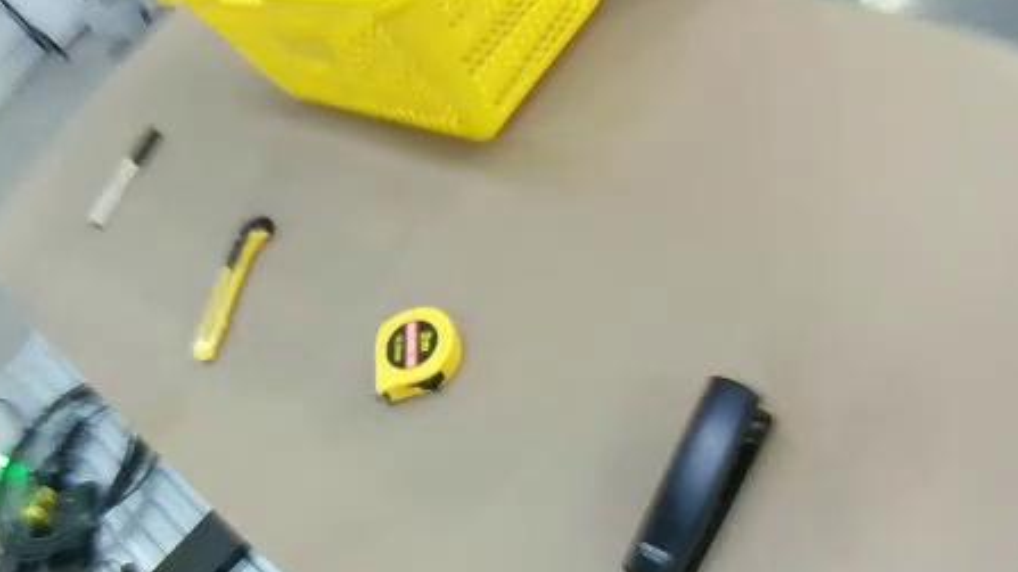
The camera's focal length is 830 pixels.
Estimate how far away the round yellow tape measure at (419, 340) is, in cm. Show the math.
True size ≈ 6.1 cm
Edges: (419, 308), (419, 395)
Size in the image = 395 - 308 = 87 px
Distance from the camera = focal length · true size / size in the image = 830 · 6.1 / 87 = 58.2 cm
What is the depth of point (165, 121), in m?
0.93
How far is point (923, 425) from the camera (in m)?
0.39
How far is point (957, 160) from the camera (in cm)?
44.4
